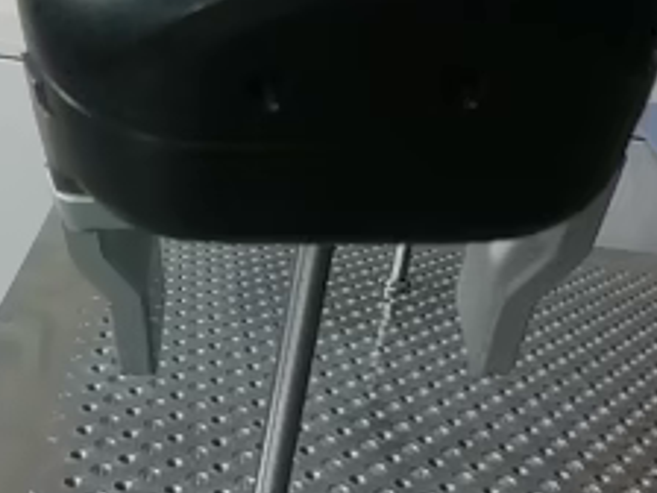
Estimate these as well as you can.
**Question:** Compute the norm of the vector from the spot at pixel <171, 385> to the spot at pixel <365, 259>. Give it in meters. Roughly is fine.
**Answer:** around 0.27 meters

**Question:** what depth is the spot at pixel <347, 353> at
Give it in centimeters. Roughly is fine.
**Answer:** around 51 centimeters

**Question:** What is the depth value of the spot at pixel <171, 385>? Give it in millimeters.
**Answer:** around 432 millimeters

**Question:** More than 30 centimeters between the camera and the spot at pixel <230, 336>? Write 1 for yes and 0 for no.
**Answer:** 1

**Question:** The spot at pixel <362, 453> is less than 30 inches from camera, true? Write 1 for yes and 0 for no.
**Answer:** 1

